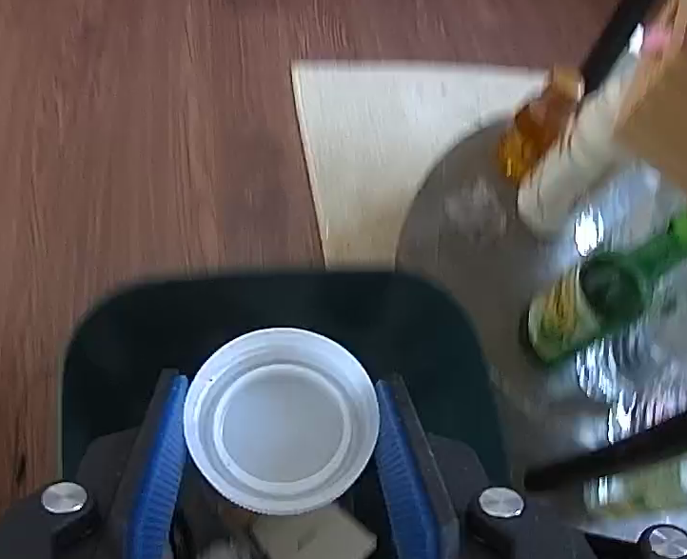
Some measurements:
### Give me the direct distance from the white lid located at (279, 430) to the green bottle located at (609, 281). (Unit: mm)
335

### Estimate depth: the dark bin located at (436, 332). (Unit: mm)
343

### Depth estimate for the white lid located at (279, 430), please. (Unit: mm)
123

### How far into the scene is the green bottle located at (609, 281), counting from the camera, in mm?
388

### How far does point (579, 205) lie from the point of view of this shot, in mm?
485

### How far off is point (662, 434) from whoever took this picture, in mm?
282

